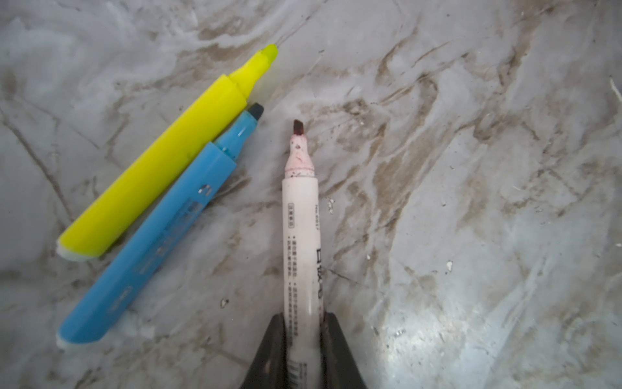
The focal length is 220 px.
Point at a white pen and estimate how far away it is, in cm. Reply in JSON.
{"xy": [301, 208], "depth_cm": 8.8}
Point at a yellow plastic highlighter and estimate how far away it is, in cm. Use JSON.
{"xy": [91, 234], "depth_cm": 9.0}
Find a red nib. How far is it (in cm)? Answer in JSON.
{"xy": [299, 128], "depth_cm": 9.7}
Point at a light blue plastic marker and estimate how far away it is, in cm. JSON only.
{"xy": [96, 313], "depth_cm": 8.6}
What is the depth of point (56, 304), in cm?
10.0
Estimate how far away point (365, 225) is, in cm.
10.0
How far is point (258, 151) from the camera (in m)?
0.10
